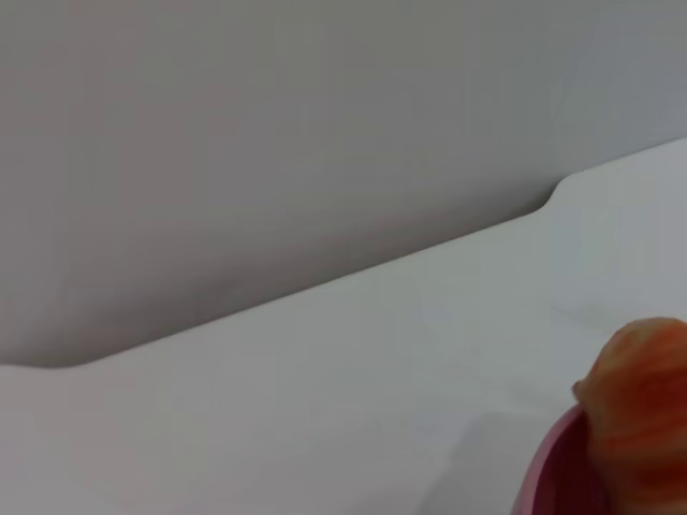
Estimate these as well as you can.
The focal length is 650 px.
farther target (the surface at (x=67, y=178), the surface at (x=294, y=354)) - the surface at (x=294, y=354)
true distance the surface at (x=193, y=127) to the surface at (x=405, y=134) - 129 millimeters
lens-to-surface at (x=395, y=76) distance - 353 millimeters
